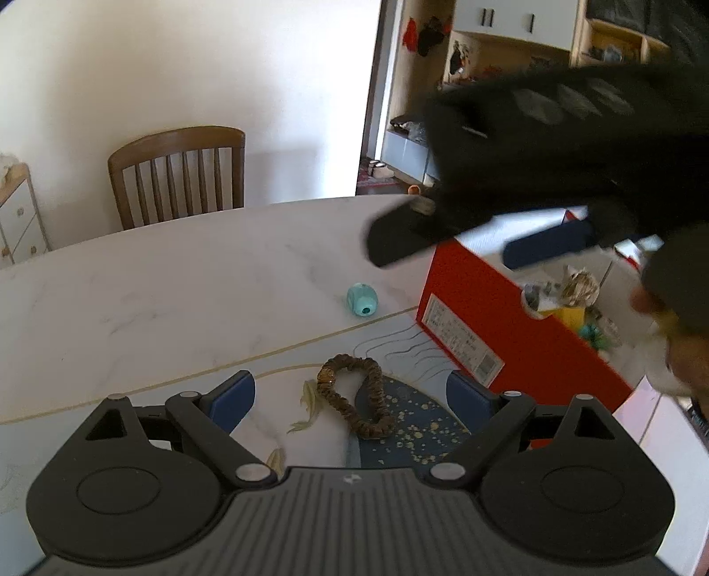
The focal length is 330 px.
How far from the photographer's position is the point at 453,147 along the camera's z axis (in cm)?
6.7

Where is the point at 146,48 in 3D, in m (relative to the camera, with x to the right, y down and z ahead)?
(-0.613, -0.738, 0.636)

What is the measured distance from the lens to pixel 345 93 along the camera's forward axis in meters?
1.092

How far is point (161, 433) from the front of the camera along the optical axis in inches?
3.14

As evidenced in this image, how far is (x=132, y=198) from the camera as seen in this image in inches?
33.49

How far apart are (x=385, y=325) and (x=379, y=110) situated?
2.942m

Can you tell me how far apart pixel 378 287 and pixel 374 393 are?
6.12 inches

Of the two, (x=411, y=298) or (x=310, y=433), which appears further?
(x=411, y=298)

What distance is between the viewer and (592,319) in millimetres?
328

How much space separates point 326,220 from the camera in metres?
0.495

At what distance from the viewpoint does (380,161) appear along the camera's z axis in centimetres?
288.4

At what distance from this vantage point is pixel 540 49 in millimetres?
1451

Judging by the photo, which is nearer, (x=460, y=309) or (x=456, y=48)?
(x=460, y=309)

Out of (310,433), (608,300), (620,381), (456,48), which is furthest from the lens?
(456,48)

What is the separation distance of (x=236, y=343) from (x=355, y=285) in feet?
0.442

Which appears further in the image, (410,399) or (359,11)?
(359,11)

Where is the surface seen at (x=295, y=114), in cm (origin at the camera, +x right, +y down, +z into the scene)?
(-20.1, -64.9, 105.5)

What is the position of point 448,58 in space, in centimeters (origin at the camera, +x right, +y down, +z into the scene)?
(73.1, -178.0, 194.7)

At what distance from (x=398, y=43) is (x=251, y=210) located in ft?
9.136

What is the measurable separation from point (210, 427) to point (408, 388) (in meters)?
0.222

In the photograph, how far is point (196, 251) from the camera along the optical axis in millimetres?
394

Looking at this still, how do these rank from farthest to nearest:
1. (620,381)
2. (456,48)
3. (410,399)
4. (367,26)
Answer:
(456,48)
(367,26)
(410,399)
(620,381)

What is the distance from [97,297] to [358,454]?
0.333 meters
